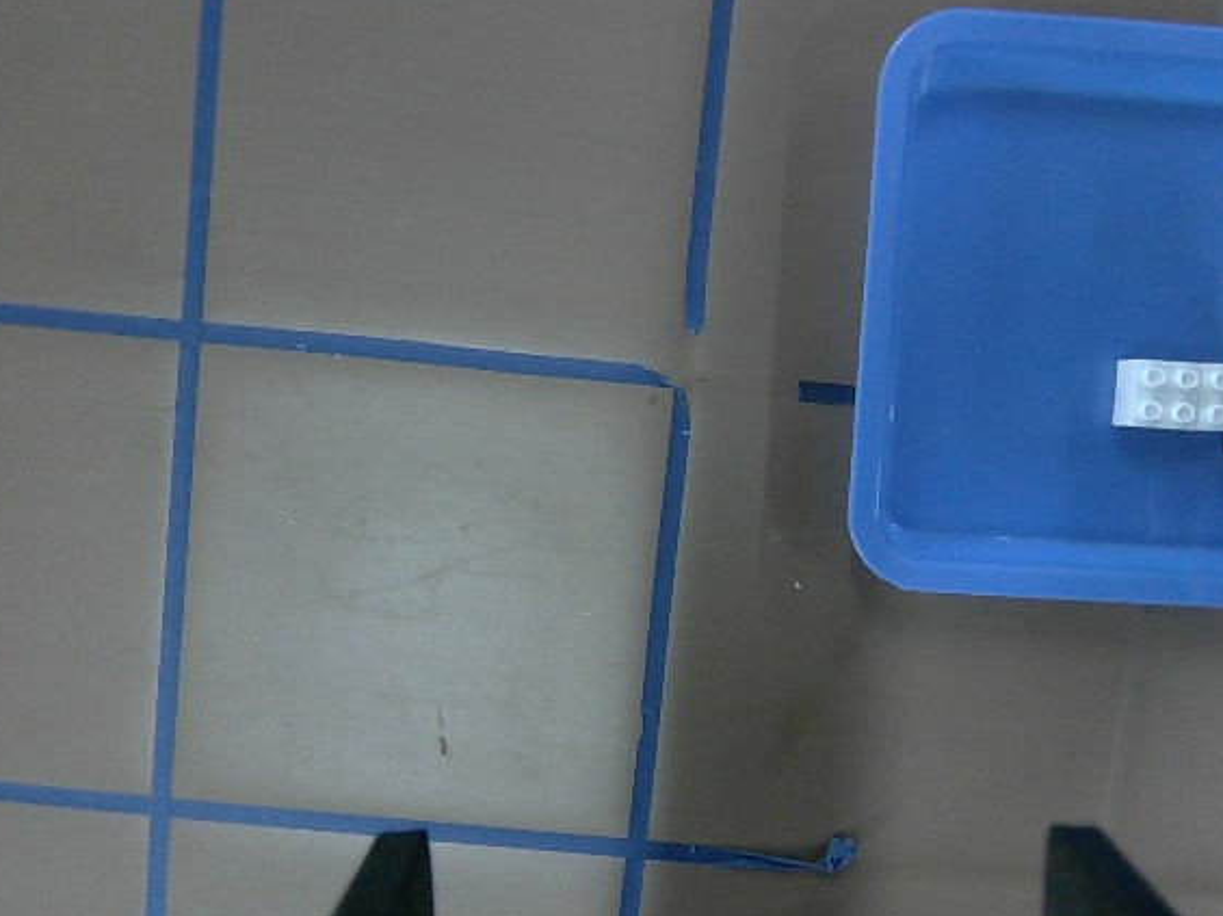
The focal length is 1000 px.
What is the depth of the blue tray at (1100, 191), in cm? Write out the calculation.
Actual size: about 26.2 cm
Edge pixels: (1098, 598), (1132, 22)
Size in pixels = sqrt((1132 - 1098)^2 + (598 - 22)^2) = 577 px
Depth = focal length * actual size / size in pixels = 1000 * 26.2 / 577 = 45.4 cm
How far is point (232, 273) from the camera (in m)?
0.486
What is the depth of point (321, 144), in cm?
48.2
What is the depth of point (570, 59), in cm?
48.1
